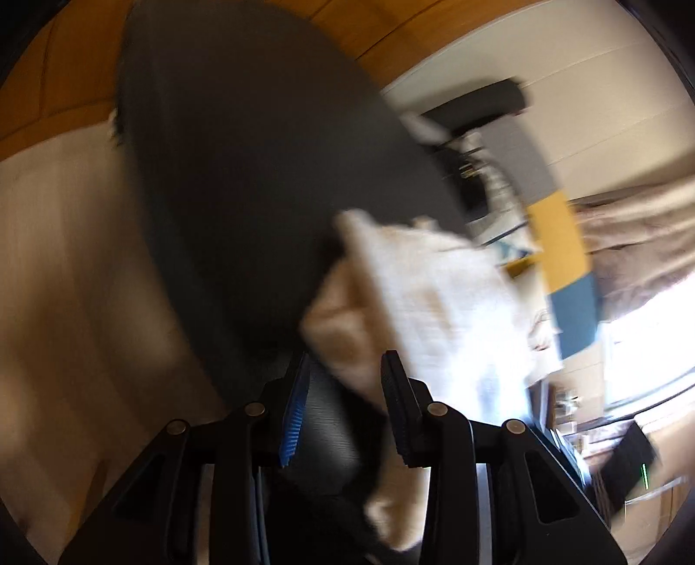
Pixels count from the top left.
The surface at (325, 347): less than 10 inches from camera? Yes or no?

yes

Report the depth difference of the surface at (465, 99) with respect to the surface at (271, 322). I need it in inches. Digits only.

23.3

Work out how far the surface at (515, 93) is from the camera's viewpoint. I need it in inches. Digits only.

25.3

